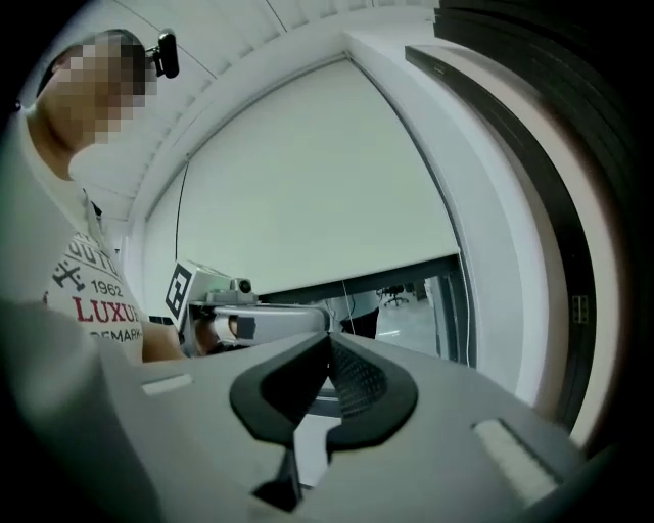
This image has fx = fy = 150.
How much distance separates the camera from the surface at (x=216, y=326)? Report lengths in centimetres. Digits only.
12.2

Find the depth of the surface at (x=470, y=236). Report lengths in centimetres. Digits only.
38.2

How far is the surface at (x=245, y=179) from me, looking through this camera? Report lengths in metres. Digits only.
0.715

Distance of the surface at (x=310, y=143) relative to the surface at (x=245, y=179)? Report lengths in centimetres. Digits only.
39.0

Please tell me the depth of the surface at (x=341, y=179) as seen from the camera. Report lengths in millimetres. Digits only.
558

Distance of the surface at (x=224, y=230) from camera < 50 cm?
No.

